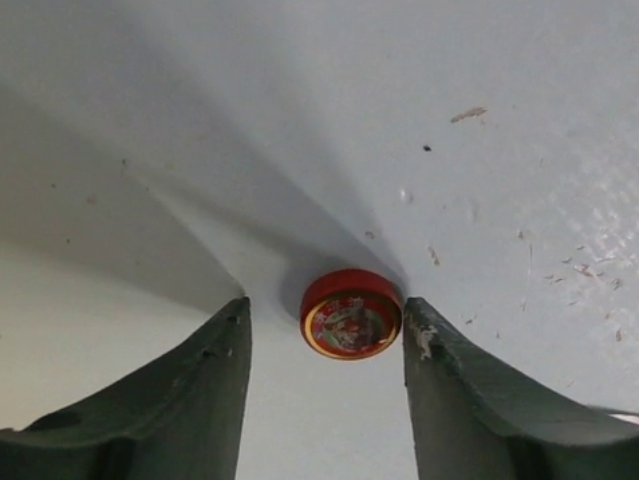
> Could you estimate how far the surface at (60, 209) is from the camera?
0.133 m
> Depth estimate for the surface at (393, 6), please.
0.108 m
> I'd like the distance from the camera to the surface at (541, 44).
0.113 m
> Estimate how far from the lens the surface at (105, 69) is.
0.115 m
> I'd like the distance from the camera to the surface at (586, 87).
0.118 m
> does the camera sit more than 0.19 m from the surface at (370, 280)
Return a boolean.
False
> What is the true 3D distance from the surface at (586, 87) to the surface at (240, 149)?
0.074 m
